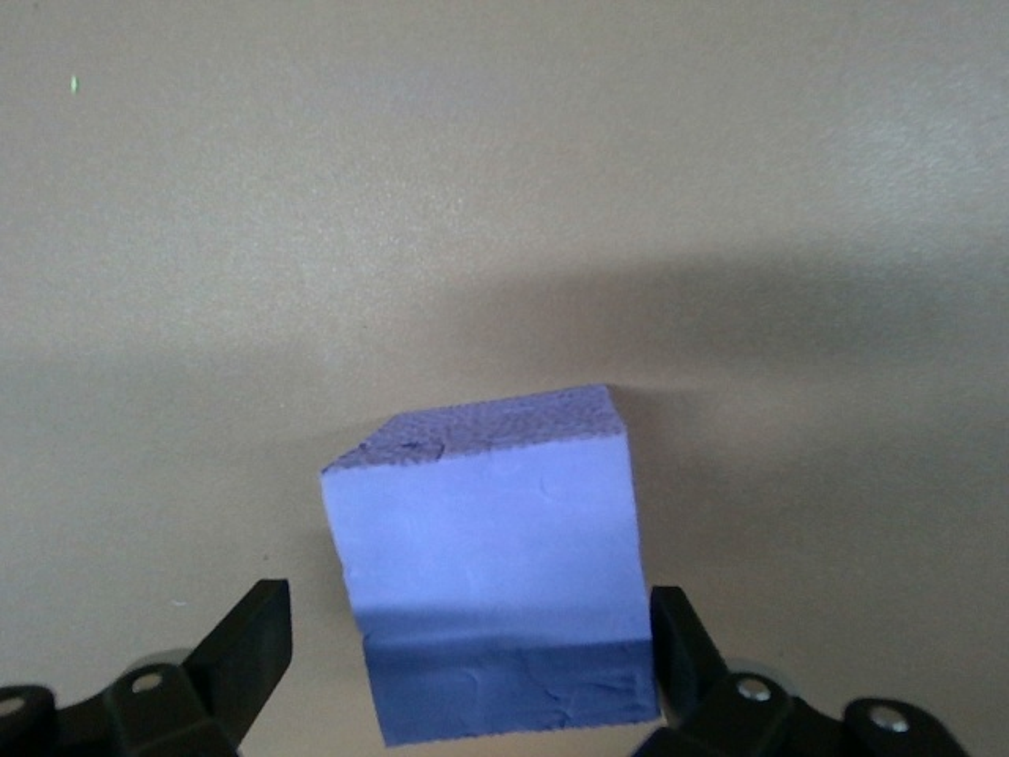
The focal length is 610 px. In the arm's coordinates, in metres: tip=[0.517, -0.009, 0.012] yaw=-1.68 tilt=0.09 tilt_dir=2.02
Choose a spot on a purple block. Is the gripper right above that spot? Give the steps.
Purple block: pixel (484, 524)
Spot straight below the gripper: (471, 616)
Error right in the image ≈ 0.010 m
Error up in the image ≈ 0.040 m
Image right, in the arm's axes = (cos(yaw), sin(yaw)) = (cos(-1.68), sin(-1.68)) = (-0.109, -0.994)
Image up, in the arm's axes = (-sin(yaw), cos(yaw)) = (0.994, -0.109)
Move = error right * image right + error up * image up = 0.010 * (-0.109, -0.994) + 0.040 * (0.994, -0.109) = (0.039, -0.014) m
Target = tip + move = (0.517, -0.009) + (0.039, -0.014) = (0.556, -0.023) m
Distance to move = sqrt(0.039^2 + (-0.014)^2) = 0.041 m
Lined up (within 0.02 m)? 0.041 >= 0.02, so no
